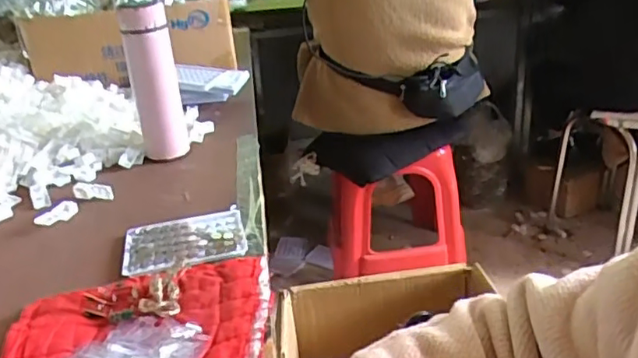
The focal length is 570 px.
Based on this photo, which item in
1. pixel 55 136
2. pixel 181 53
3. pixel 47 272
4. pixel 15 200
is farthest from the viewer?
pixel 181 53

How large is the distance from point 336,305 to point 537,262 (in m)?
0.993

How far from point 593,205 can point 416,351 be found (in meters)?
1.814

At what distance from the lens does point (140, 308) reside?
1.772 ft

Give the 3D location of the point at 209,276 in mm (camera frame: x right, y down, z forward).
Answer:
(-110, 98, 588)

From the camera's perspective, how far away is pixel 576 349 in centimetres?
31.0

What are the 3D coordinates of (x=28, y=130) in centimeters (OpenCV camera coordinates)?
(-43.3, -7.3, 87.5)

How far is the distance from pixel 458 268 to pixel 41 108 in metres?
0.723

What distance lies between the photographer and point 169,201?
768 mm

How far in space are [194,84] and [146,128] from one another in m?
0.194

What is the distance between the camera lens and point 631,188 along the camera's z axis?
1523 millimetres

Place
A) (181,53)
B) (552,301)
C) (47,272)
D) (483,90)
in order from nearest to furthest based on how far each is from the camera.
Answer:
(552,301) → (47,272) → (181,53) → (483,90)

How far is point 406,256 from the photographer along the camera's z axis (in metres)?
1.544

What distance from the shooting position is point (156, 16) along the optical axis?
0.805 m

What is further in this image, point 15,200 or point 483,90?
point 483,90

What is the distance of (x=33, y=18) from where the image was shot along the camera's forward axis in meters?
1.086

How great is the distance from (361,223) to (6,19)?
3.067 ft

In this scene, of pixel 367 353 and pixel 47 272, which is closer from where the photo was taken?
pixel 367 353

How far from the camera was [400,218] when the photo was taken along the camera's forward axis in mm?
1911

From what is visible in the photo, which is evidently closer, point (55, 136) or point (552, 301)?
point (552, 301)

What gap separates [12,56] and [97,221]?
1.878 ft

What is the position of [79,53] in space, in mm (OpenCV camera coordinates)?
(-452, -239, 1100)

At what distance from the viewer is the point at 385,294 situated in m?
0.922
